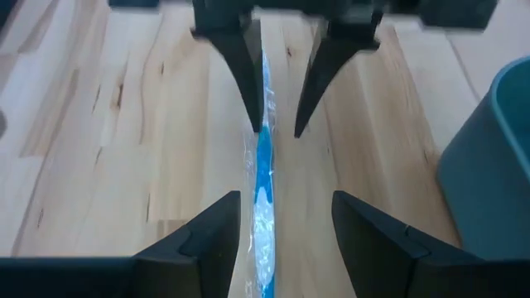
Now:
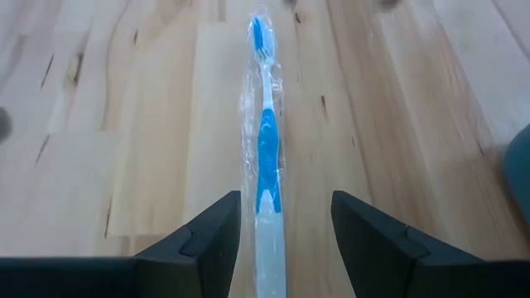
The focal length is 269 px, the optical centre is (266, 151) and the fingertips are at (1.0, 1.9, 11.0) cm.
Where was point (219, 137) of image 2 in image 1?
[227, 148]
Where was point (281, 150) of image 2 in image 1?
[273, 157]
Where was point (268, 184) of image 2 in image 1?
[263, 183]
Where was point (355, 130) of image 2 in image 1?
[330, 141]
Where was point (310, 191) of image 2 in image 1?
[295, 188]
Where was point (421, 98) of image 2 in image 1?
[383, 116]
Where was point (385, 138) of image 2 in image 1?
[353, 148]
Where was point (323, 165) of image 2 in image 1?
[305, 169]
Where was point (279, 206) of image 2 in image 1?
[271, 199]
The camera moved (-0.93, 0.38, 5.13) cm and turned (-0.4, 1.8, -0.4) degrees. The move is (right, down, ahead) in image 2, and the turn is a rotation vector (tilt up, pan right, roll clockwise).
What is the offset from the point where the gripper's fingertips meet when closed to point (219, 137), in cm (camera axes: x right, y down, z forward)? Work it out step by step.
In image 1: (227, 148)
Lens distortion: small
Corrected for the turn = (227, 148) rotated by (0.4, -1.8, 0.4) degrees = (218, 146)
Disparity in y = 146 - 137 = 9 px, too small to triangulate
Estimated depth ≈ 15.6 cm
Right of the camera = (x - centre x) · depth / focal length = (219 - 266) · 15.6 / 269 = -2.7 cm
Down from the camera = (y - centre y) · depth / focal length = (137 - 151) · 15.6 / 269 = -0.8 cm
Offset = (right, down, depth) - fingertips = (-2.7, -0.8, 15.6) - (1.0, 1.9, 11.0) = (-3.7, -2.7, 4.6) cm
Between the fingers? no
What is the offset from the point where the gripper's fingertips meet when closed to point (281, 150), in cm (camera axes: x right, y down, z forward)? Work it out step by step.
In image 1: (273, 157)
Lens distortion: small
Corrected for the turn = (273, 157) rotated by (0.4, -1.8, 0.4) degrees = (265, 155)
Disparity in x = 265 - 281 = -16 px
Pixels from centre = 265 - 266 = -1 px
Depth = (focal length · move right - pixels from centre · move ahead) / disparity = (269 · (-0.93) - (-1) · 5.13) / (-16) = (-250.17 - (-5.13)) / (-16) = -245.04 / (-16) = 15.3 cm
Right of the camera = (x - centre x) · depth / focal length = (281 - 266) · 15.3 / 269 = 0.9 cm
Down from the camera = (y - centre y) · depth / focal length = (150 - 151) · 15.3 / 269 = -0.1 cm
Offset = (right, down, depth) - fingertips = (0.9, -0.1, 15.3) - (1.0, 1.9, 11.0) = (-0.1, -2.0, 4.3) cm
Between the fingers? no
